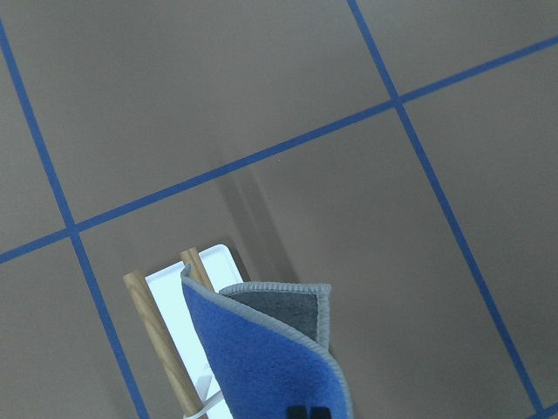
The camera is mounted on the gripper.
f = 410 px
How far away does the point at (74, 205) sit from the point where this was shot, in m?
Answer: roughly 0.454 meters
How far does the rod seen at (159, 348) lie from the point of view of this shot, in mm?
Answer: roughly 316 millimeters
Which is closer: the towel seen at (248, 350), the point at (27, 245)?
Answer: the towel seen at (248, 350)
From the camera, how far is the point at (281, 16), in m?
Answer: roughly 0.491 meters
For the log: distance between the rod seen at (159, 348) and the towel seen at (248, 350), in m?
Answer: roughly 0.179 meters
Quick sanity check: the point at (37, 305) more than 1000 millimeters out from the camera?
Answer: no
